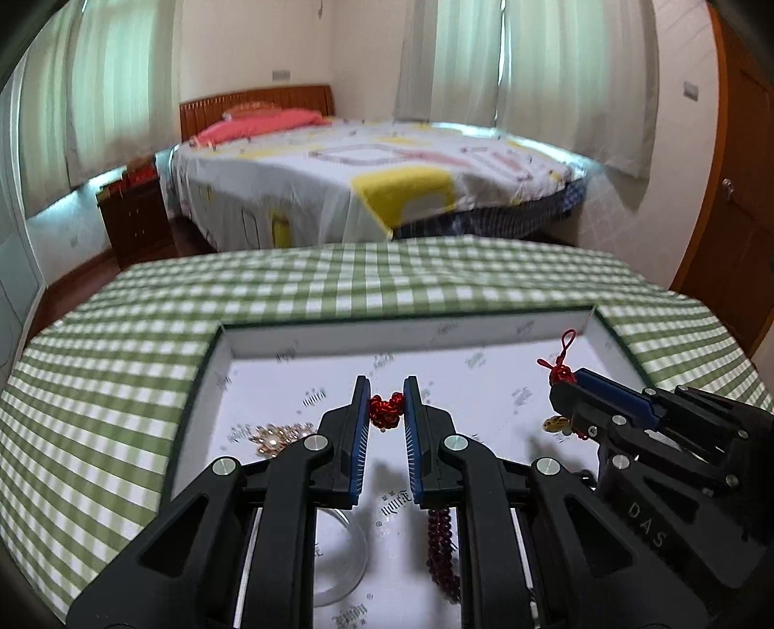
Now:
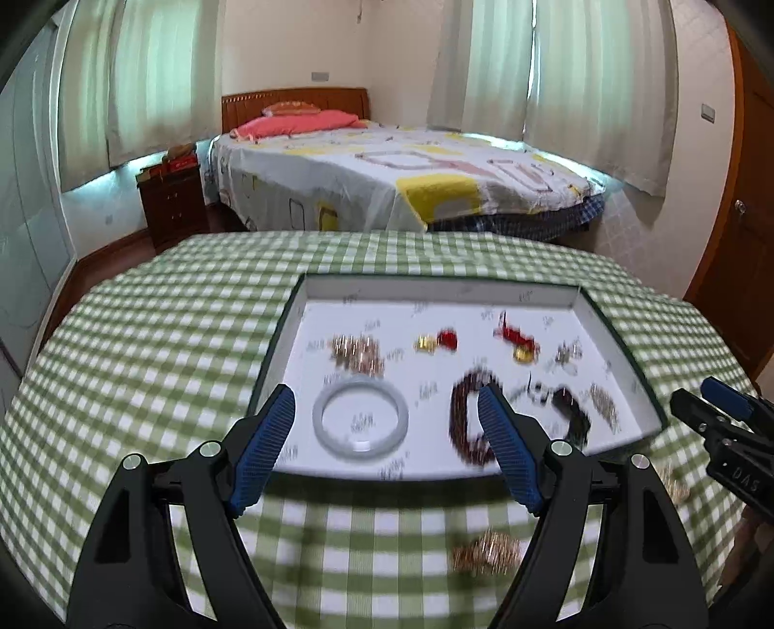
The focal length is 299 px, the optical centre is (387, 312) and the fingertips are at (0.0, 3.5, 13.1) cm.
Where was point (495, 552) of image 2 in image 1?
out of view
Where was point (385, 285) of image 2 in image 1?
[335, 333]
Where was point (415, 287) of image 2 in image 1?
[375, 333]
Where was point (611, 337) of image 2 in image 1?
[631, 368]
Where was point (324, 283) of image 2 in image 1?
[253, 336]
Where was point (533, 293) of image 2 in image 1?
[535, 324]
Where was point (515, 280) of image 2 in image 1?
[512, 309]
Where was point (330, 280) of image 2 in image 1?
[261, 332]
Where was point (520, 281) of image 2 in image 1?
[518, 309]
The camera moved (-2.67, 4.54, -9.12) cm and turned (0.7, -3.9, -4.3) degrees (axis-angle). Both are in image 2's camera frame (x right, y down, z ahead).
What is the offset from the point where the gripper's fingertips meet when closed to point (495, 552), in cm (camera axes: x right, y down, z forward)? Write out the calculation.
Same point in image 1: out of view, so can't triangulate
Estimated depth: about 12.6 cm
Right of the camera: about 6.4 cm
Down from the camera: about 14.3 cm
Offset = (right, down, depth) - fingertips = (6.4, 14.3, 12.6) - (0.0, 3.5, 13.1) = (6.4, 10.8, -0.5) cm
Would the fingertips close on that exact spot? no
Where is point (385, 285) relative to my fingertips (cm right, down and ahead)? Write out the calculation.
Same point in image 1: (335, 333)
Lens distortion: small
With the camera's turn undone = (335, 333) rotated by (-0.7, 3.9, 4.3) degrees = (354, 333)
Parallax in y = 333 - 285 = 48 px
Pixels from centre = 333 - 312 = 21 px
Depth = (focal length * move down - pixels from centre * move ahead) / parallax = (299 * 4.54 - 21 * (-9.12)) / 48 = (1357.46 - (-191.52)) / 48 = 1548.98 / 48 = 32.3 cm
Right of the camera = (x - centre x) * depth / focal length = (385 - 387) * 32.3 / 299 = -0.2 cm
Down from the camera = (y - centre y) * depth / focal length = (285 - 312) * 32.3 / 299 = -2.9 cm
Offset = (right, down, depth) - fingertips = (-0.2, -2.9, 32.3) - (0.0, 3.5, 13.1) = (-0.2, -6.4, 19.2) cm
Would the fingertips close on that exact spot? no
